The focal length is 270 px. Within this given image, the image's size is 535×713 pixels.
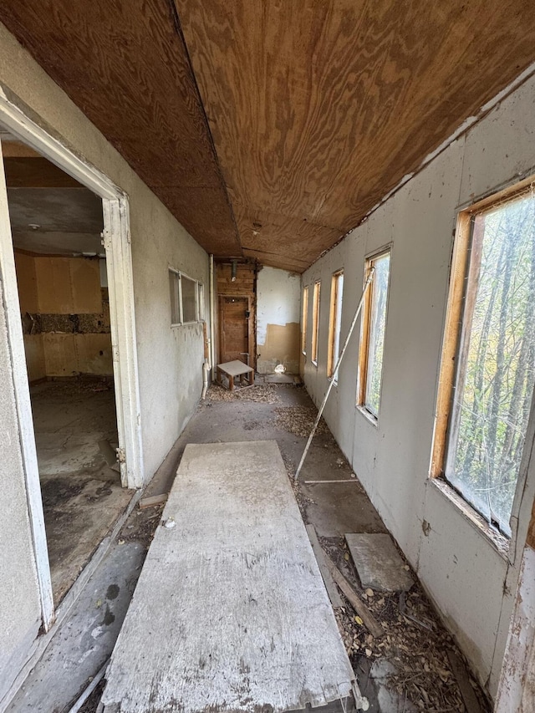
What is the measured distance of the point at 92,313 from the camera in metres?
6.17

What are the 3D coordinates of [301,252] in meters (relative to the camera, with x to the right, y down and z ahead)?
(0.60, -1.84, 4.83)

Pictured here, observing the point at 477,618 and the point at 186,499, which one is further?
the point at 186,499

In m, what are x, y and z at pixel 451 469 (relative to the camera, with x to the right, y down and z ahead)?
(1.07, 0.65, 1.59)

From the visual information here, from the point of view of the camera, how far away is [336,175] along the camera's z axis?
2045 mm

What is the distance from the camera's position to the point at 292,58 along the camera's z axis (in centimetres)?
115

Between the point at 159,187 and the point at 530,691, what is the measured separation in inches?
140

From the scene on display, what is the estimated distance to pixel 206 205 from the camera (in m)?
3.03

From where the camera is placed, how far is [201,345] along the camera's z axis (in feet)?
17.6

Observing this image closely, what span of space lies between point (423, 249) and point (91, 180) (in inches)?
86.8

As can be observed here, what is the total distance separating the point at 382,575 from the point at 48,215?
186 inches

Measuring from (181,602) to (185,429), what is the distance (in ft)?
8.99

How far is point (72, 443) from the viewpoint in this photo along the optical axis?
3090mm

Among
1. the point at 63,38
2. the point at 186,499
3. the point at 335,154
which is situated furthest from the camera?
the point at 186,499

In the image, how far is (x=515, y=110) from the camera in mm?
1138

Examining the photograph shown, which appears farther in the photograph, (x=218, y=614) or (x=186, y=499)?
(x=186, y=499)

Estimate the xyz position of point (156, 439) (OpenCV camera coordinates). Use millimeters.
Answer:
(-1143, 854, 2834)

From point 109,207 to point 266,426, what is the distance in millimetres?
3323

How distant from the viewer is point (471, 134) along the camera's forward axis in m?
1.37

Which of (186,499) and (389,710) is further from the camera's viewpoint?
(186,499)

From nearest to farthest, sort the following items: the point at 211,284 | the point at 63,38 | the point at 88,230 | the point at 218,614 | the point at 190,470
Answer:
the point at 63,38, the point at 218,614, the point at 190,470, the point at 88,230, the point at 211,284

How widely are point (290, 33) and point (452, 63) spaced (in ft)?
2.09

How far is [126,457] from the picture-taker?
7.71 ft
